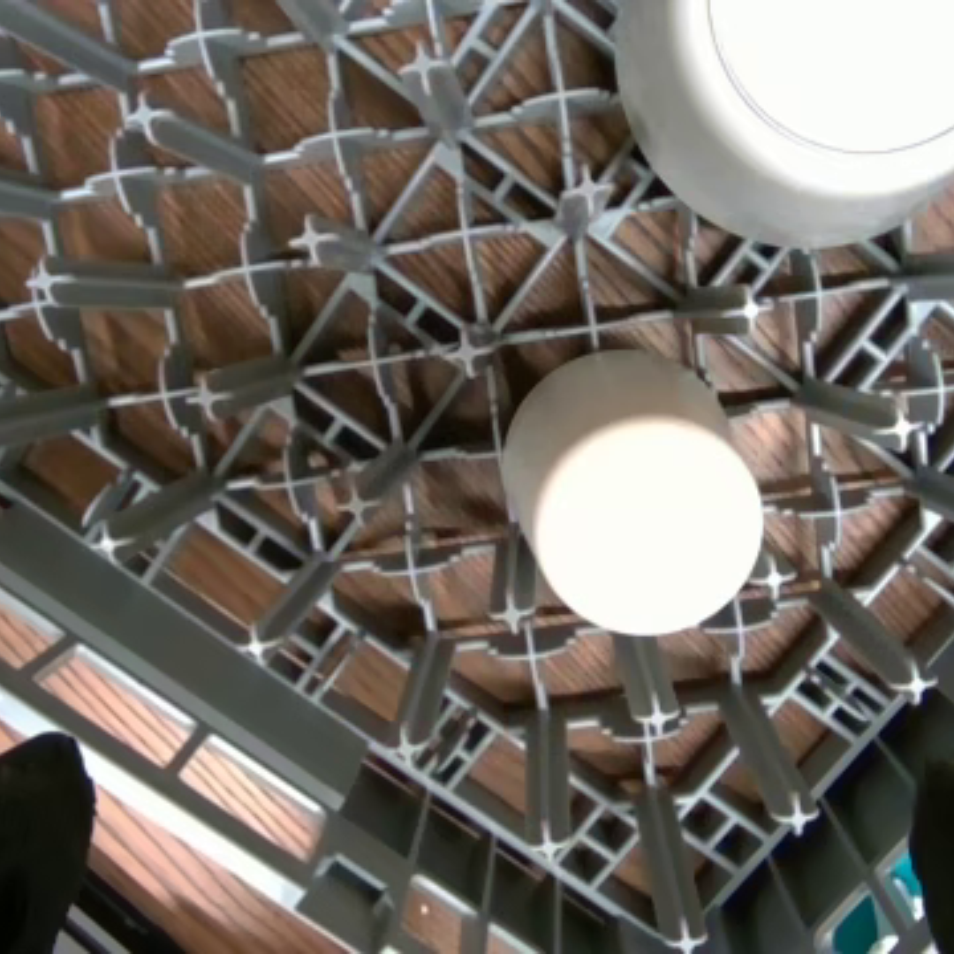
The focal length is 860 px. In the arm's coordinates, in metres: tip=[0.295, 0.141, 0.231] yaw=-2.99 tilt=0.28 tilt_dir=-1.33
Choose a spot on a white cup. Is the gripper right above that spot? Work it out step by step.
White cup: at (629, 486)
Where the gripper would land: (515, 518)
Offset right in the picture ~ 0.027 m
Offset up in the picture ~ 0.012 m
Picture right, in the arm's axes = (cos(yaw), sin(yaw)) = (cos(-2.99), sin(-2.99)) = (-0.989, -0.151)
Picture up, in the arm's axes = (-sin(yaw), cos(yaw)) = (0.151, -0.989)
Move = offset right * picture right + offset up * picture up = 0.027 * (-0.989, -0.151) + 0.012 * (0.151, -0.989) = (-0.025, -0.016) m
New position = tip + move = (0.295, 0.141) + (-0.025, -0.016) = (0.270, 0.125) m
Distance to move = sqrt((-0.025)**2 + (-0.016)**2) = 0.030 m
Lined up (within 0.02 m)? 0.030 >= 0.02, so no
